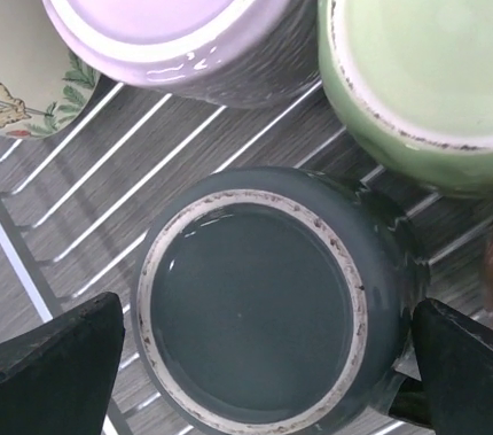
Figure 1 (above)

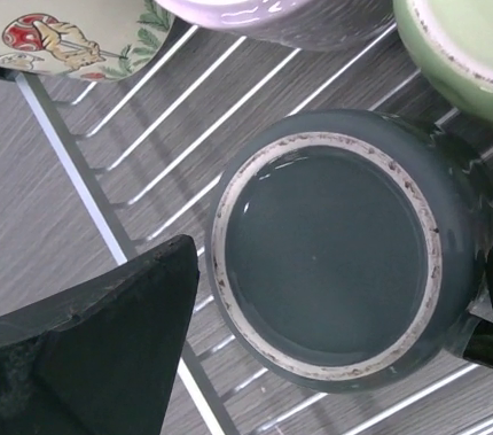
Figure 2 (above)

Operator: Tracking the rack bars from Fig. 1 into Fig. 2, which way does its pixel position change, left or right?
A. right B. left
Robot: A. right
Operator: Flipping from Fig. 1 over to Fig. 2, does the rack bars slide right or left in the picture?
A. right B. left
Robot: A. right
